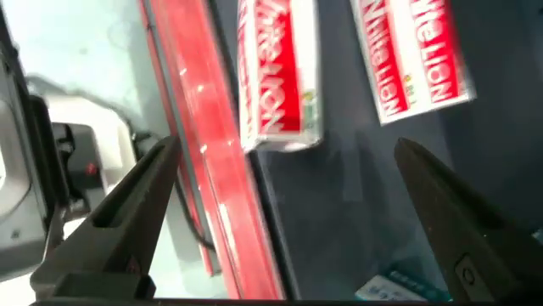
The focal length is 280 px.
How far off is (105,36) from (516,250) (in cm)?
119.0

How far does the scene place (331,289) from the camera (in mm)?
201

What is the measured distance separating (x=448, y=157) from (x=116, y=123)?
810 millimetres

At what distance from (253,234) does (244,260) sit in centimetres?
2.7

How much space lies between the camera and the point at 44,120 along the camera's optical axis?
325 mm

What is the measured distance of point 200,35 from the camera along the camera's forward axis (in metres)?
0.17

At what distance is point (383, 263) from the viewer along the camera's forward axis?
210 mm

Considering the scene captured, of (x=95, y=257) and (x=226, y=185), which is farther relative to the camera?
(x=226, y=185)

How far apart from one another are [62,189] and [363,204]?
328mm

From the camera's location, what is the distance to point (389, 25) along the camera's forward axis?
18.2 centimetres

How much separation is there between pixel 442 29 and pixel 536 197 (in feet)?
0.68

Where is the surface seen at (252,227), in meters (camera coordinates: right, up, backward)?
(-0.011, -0.050, -0.185)

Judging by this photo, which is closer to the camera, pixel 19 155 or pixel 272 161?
pixel 272 161

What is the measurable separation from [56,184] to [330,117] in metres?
0.31

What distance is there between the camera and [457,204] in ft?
0.27

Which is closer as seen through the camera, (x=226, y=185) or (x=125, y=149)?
(x=226, y=185)

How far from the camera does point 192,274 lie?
3.290ft

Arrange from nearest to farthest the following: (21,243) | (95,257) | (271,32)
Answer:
1. (95,257)
2. (271,32)
3. (21,243)

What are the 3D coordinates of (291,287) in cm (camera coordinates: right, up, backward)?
(1.6, -9.2, -18.8)

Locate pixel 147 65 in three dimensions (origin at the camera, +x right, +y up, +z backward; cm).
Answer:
(-43.9, 31.5, -100.2)

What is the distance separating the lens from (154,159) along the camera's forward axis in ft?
0.34

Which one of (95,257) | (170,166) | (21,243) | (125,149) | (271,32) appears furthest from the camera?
(125,149)

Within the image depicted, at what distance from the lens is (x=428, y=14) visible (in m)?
0.16
